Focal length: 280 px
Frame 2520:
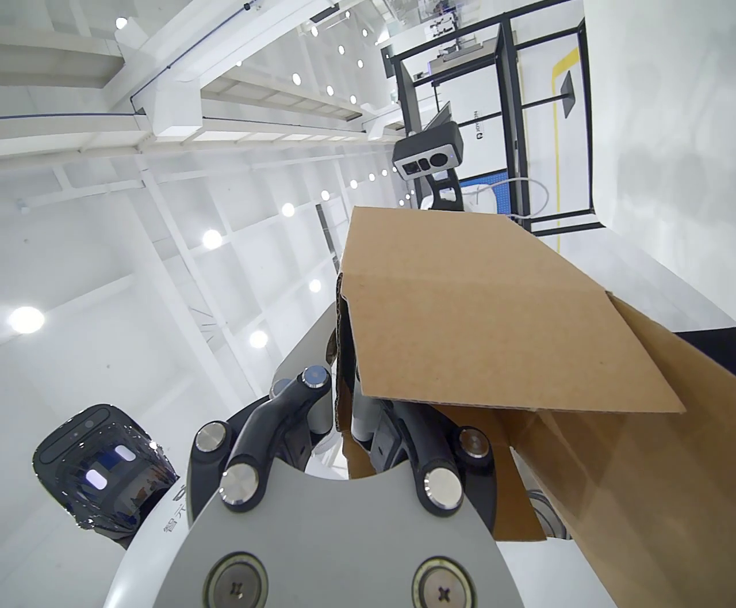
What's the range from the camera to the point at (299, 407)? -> Roughly 0.08 m.
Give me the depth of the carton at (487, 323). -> Roughly 0.10 m.
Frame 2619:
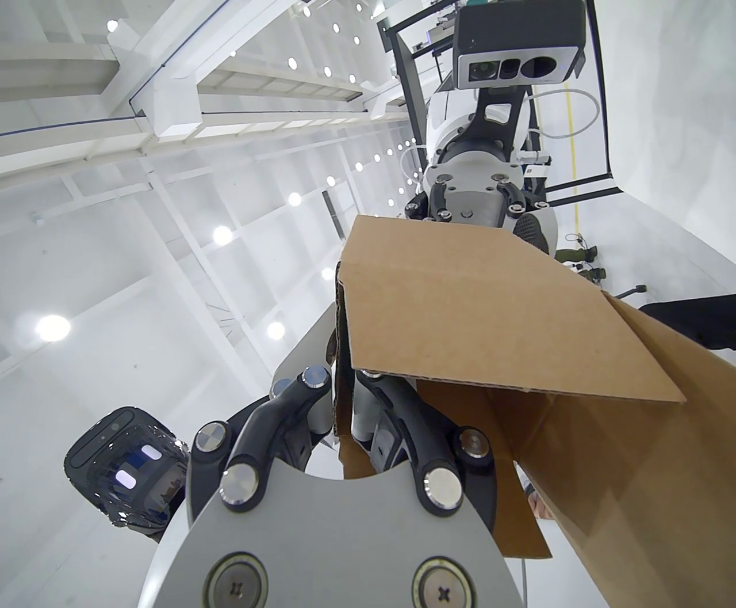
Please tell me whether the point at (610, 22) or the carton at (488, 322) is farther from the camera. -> The point at (610, 22).
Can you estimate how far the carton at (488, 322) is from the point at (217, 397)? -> Roughly 4.13 m.
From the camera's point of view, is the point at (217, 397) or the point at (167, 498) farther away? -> The point at (217, 397).
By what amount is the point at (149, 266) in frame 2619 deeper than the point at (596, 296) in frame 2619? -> Roughly 3.13 m.
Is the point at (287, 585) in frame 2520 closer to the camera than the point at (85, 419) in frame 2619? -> Yep.
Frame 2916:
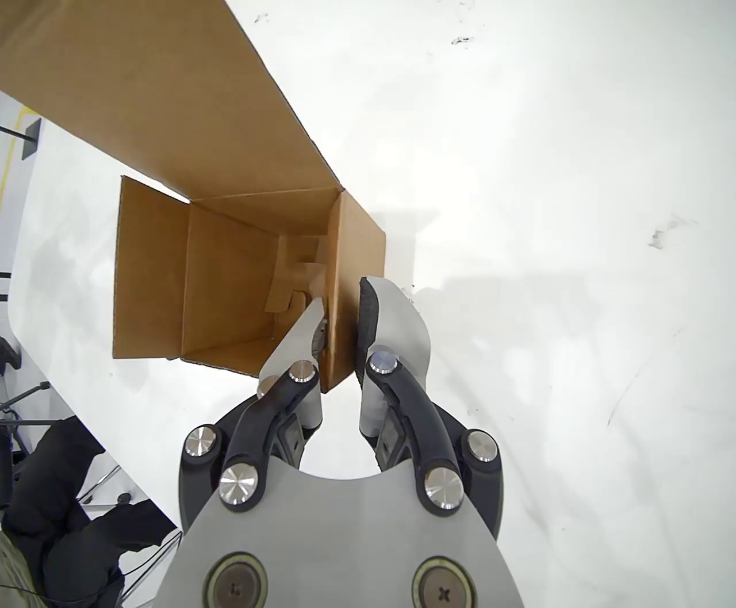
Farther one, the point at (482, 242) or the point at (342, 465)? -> The point at (342, 465).
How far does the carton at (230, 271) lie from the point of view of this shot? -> Roughly 0.18 m.
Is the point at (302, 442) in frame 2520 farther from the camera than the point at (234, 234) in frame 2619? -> Nope.
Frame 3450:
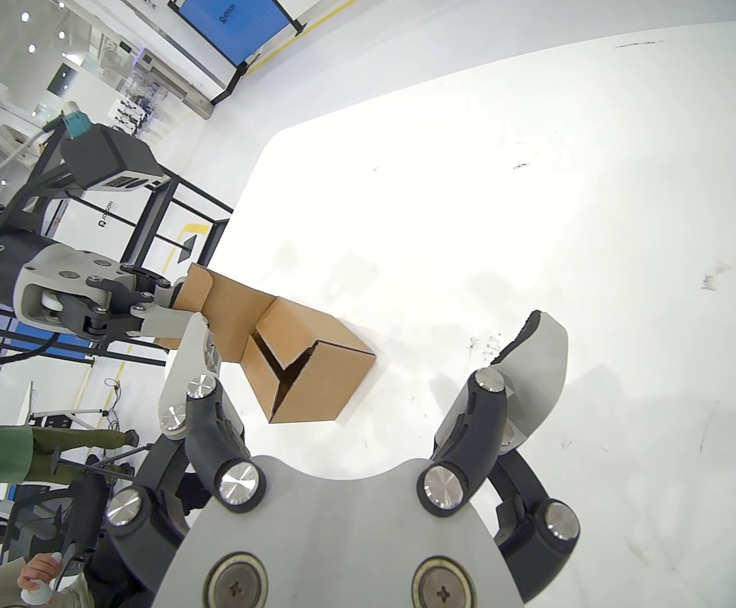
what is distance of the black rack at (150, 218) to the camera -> Roughly 1.11 m.
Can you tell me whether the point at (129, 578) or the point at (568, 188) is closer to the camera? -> The point at (568, 188).
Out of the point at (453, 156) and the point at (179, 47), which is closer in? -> The point at (453, 156).
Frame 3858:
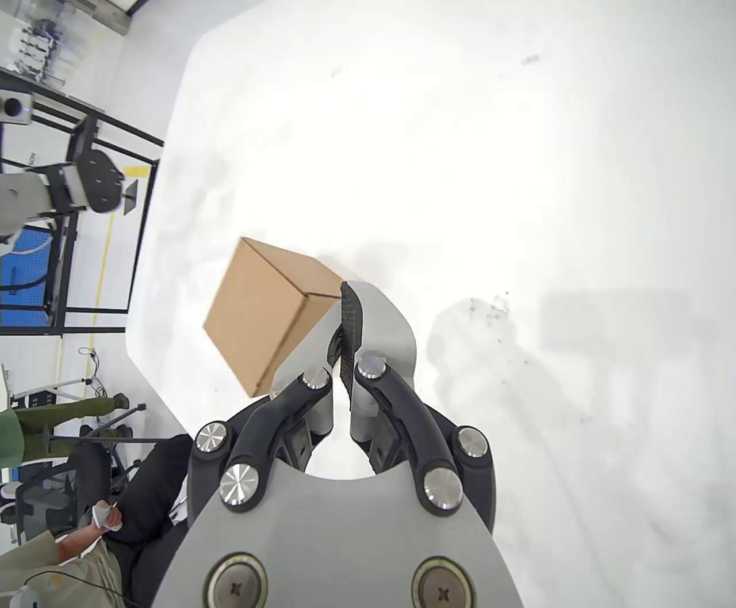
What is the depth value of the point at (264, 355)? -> Roughly 0.18 m.
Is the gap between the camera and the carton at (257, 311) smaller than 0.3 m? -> Yep.
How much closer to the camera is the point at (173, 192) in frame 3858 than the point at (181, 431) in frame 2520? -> 2.84 m.
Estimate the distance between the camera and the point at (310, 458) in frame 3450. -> Roughly 0.29 m.
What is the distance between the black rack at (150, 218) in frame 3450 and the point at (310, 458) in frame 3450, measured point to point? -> Roughly 1.23 m.
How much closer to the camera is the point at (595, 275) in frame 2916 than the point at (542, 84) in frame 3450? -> 0.12 m.
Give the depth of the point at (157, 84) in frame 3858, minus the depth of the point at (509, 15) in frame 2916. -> 1.95 m.
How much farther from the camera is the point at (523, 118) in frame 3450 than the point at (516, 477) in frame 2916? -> 0.11 m.
